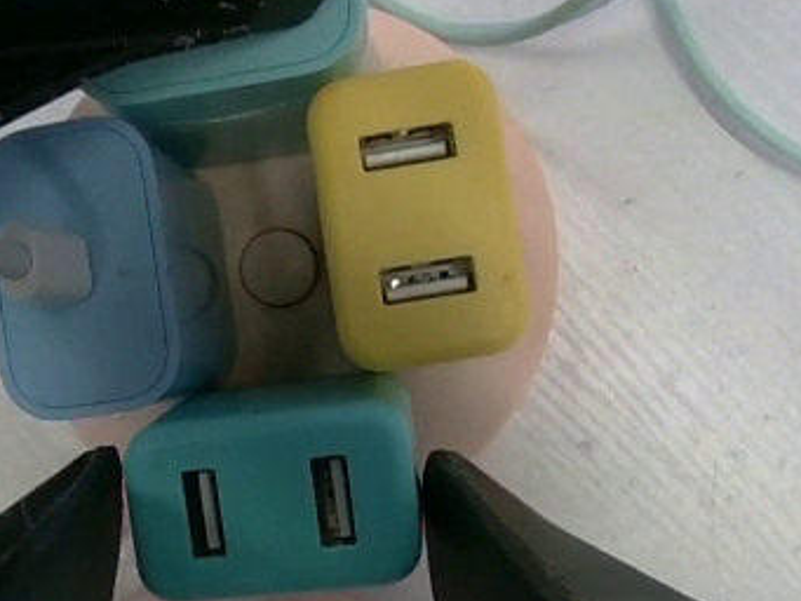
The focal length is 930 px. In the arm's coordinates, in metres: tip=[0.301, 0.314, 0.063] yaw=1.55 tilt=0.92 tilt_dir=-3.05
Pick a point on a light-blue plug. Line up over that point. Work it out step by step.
Light-blue plug: at (99, 266)
Spot straight below the gripper: (271, 473)
Gap right in the picture ≈ -0.021 m
Gap up in the picture ≈ 0.031 m
Picture right, in the arm's axes = (cos(yaw), sin(yaw)) = (cos(1.55), sin(1.55)) = (0.021, 1.000)
Picture up, in the arm's axes = (-sin(yaw), cos(yaw)) = (-1.000, 0.021)
Move = gap right · picture right + gap up · picture up = -0.021 · (0.021, 1.000) + 0.031 · (-1.000, 0.021) = (-0.031, -0.020) m
New position = tip + move = (0.301, 0.314) + (-0.031, -0.020) = (0.270, 0.294) m
Length of the move = √((-0.031)² + (-0.020)²) = 0.037 m
Lined up to begin with (within 0.02 m)? 0.037 ≥ 0.02, so no
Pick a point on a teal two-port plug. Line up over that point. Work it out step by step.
Teal two-port plug: at (273, 491)
Spot straight below the gripper: (271, 473)
Gap right in the picture ≈ 0.004 m
Gap up in the picture ≈ -0.001 m
Picture right, in the arm's axes = (cos(yaw), sin(yaw)) = (cos(1.55), sin(1.55)) = (0.021, 1.000)
Picture up, in the arm's axes = (-sin(yaw), cos(yaw)) = (-1.000, 0.021)
Move = gap right · picture right + gap up · picture up = 0.004 · (0.021, 1.000) + (-0.001) · (-1.000, 0.021) = (0.001, 0.004) m
New position = tip + move = (0.301, 0.314) + (0.001, 0.004) = (0.302, 0.318) m
Length of the move = √(0.001² + 0.004²) = 0.004 m
Lined up to begin with (within 0.02 m)? 0.004 < 0.02, so yes
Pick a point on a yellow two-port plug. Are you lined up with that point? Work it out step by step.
Yellow two-port plug: at (419, 221)
Spot straight below the gripper: (271, 473)
Gap right in the picture ≈ 0.023 m
Gap up in the picture ≈ 0.035 m
Picture right, in the arm's axes = (cos(yaw), sin(yaw)) = (cos(1.55), sin(1.55)) = (0.021, 1.000)
Picture up, in the arm's axes = (-sin(yaw), cos(yaw)) = (-1.000, 0.021)
Move = gap right · picture right + gap up · picture up = 0.023 · (0.021, 1.000) + 0.035 · (-1.000, 0.021) = (-0.035, 0.024) m
New position = tip + move = (0.301, 0.314) + (-0.035, 0.024) = (0.266, 0.338) m
Length of the move = √((-0.035)² + 0.024²) = 0.042 m
Lined up (within 0.02 m)? 0.042 ≥ 0.02, so no
